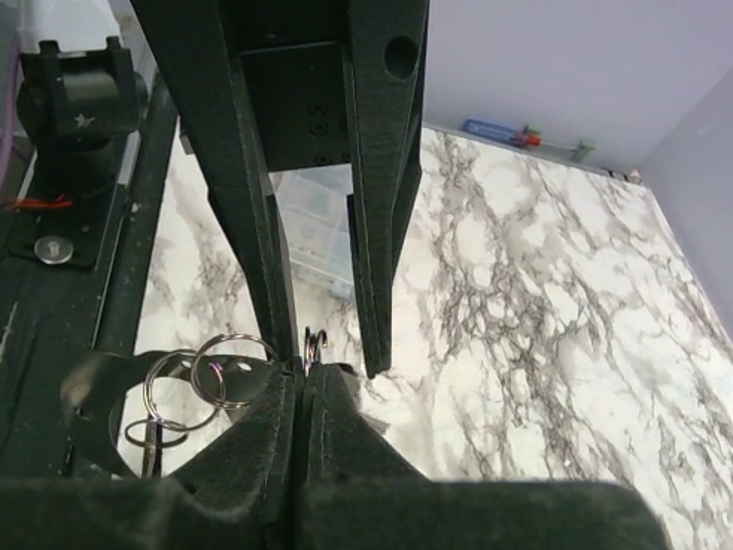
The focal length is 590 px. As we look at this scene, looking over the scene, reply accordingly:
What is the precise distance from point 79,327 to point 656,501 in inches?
21.49

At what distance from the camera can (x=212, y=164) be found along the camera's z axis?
5.59 inches

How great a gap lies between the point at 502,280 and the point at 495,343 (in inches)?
3.63

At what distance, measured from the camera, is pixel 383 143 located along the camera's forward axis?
0.143 m

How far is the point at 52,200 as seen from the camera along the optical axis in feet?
1.659

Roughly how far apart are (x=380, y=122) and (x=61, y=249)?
1.411ft

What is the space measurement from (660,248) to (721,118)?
201mm

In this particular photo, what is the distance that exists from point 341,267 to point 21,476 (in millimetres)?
312

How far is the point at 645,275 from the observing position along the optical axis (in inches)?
30.63

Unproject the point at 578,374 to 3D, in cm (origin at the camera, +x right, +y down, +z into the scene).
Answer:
(22.4, 10.6, 62.3)

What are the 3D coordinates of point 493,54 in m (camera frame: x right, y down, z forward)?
(0.169, -0.293, 0.799)

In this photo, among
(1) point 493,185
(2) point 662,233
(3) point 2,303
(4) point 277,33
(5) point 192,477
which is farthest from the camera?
(2) point 662,233

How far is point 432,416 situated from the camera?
1.719ft

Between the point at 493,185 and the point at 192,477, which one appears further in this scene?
the point at 493,185

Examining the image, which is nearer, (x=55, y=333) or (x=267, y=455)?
(x=267, y=455)

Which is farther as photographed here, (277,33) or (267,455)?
(277,33)

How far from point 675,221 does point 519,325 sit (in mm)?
409

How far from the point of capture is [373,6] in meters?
0.132

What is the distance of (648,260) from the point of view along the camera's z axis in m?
0.803

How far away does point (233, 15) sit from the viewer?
142 mm

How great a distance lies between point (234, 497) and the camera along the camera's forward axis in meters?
0.066

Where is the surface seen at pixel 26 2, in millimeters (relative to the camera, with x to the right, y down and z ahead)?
(-236, -189, 398)

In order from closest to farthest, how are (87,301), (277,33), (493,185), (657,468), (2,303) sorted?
(277,33) < (2,303) < (87,301) < (657,468) < (493,185)
